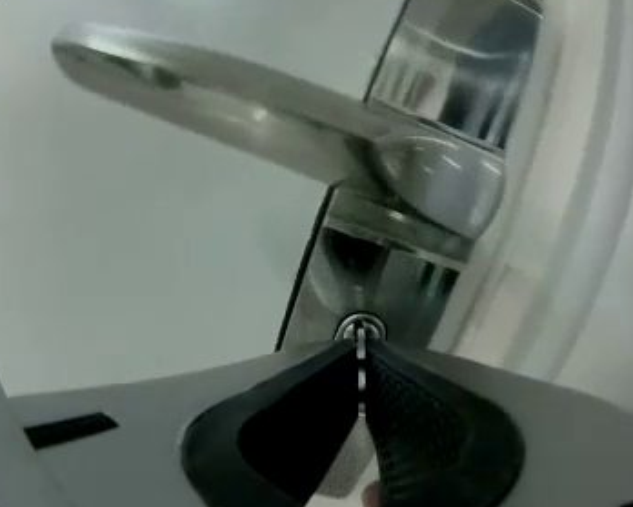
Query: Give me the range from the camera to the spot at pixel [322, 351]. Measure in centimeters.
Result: approx. 10.5 cm
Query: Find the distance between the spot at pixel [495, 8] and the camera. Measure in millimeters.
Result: approx. 79 mm
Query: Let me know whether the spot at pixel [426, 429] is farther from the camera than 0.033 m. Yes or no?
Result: yes
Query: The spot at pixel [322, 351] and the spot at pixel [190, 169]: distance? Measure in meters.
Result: approx. 0.103 m
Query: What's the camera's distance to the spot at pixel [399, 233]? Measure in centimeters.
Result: approx. 10.6 cm
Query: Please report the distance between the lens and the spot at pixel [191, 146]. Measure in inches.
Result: approx. 4.9 in
